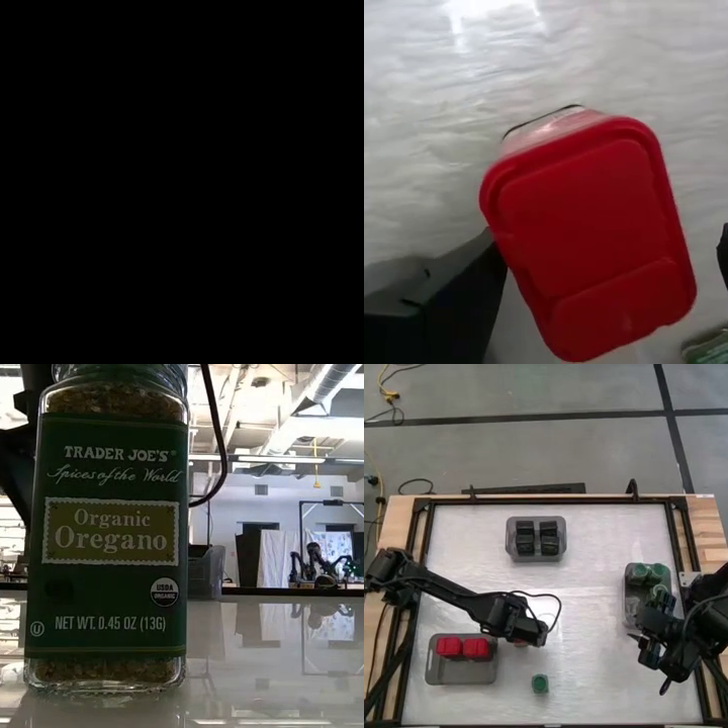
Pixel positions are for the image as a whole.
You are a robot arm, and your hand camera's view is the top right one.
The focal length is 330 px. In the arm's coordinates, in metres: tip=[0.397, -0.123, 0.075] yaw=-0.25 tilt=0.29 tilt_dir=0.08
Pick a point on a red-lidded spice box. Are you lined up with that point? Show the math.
Red-lidded spice box: at (589, 238)
Where the gripper would land: (612, 242)
Offset right in the picture: about -0.013 m
Offset up in the picture: about 0.012 m
Picture right, in the arm's axes = (cos(yaw), sin(yaw)) = (cos(-0.25), sin(-0.25)) = (0.969, -0.247)
Picture up, in the arm's axes = (-sin(yaw), cos(yaw)) = (0.247, 0.969)
Move = offset right * picture right + offset up * picture up = -0.013 * (0.969, -0.247) + 0.012 * (0.247, 0.969) = (-0.010, 0.015) m
Target = tip + move = (0.397, -0.123) + (-0.010, 0.015) = (0.387, -0.108) m
Length of the move = sqrt((-0.010)^2 + 0.015^2) = 0.018 m
Lined up (within 0.02 m)? 0.018 < 0.02, so yes
